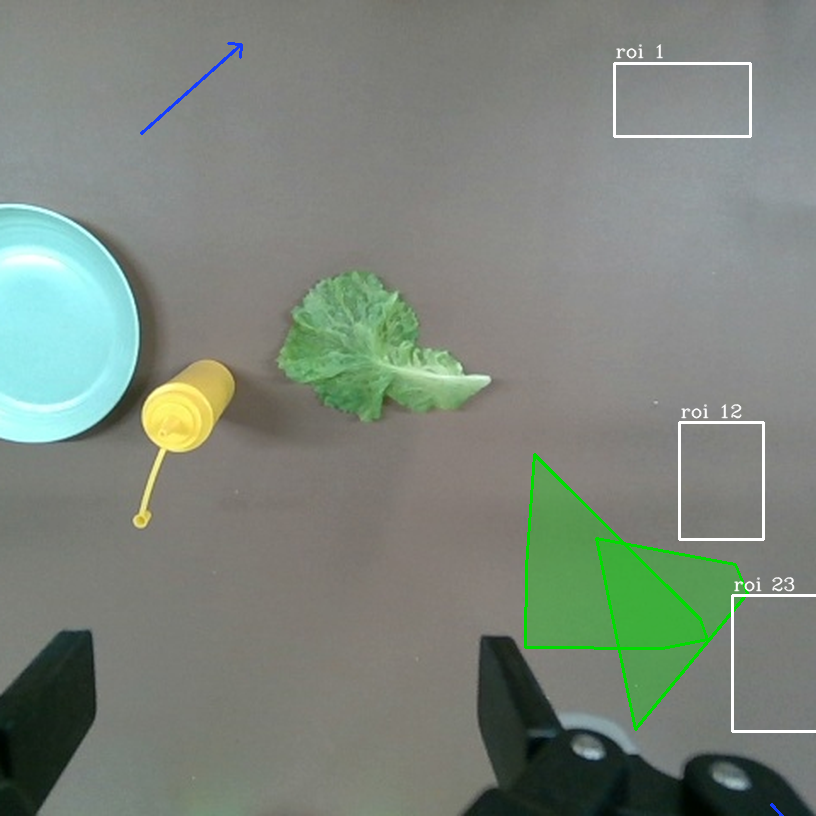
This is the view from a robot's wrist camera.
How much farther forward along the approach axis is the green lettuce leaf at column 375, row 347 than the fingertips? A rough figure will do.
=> 398 mm
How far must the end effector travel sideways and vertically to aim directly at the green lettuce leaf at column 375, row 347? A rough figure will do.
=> 47 mm to the right, 67 mm up
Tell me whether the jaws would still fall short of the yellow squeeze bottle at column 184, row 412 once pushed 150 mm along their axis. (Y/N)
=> Y
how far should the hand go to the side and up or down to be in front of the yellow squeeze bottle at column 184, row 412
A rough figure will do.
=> 85 mm to the left, 28 mm up
